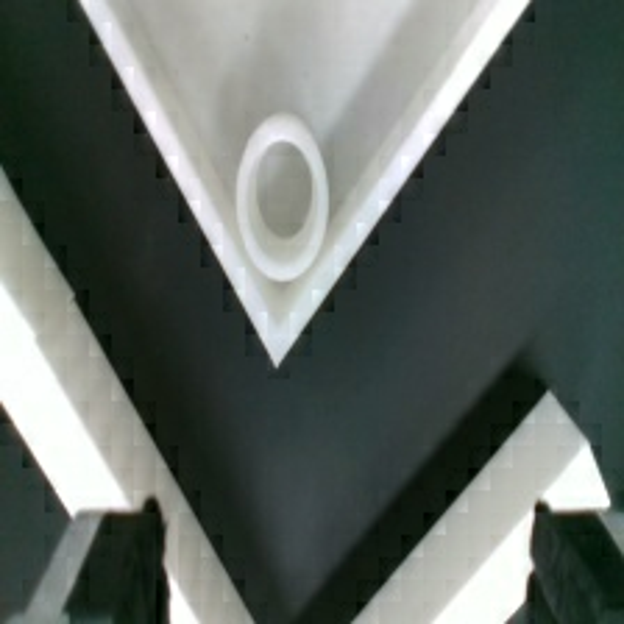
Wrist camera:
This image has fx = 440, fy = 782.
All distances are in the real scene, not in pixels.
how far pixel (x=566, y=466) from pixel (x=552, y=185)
67 mm.
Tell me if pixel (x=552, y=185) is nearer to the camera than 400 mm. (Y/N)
Y.
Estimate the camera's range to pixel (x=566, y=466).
181 mm.
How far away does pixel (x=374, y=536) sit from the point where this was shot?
211 mm.
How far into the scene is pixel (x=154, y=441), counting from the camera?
198 mm.
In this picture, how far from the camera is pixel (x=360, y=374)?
198 mm.
